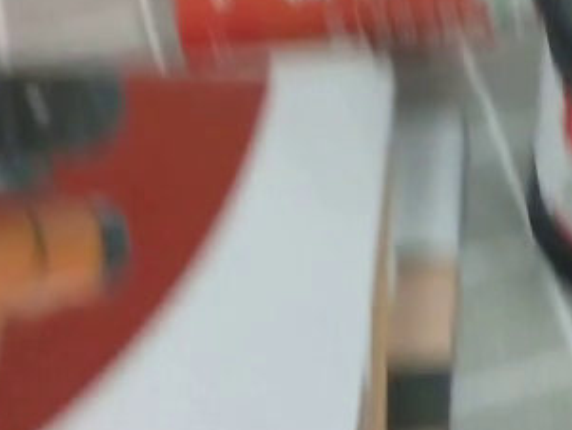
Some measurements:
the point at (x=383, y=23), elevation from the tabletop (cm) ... 1.8
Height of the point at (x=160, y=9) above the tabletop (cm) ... 0.0
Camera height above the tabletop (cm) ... 30.4
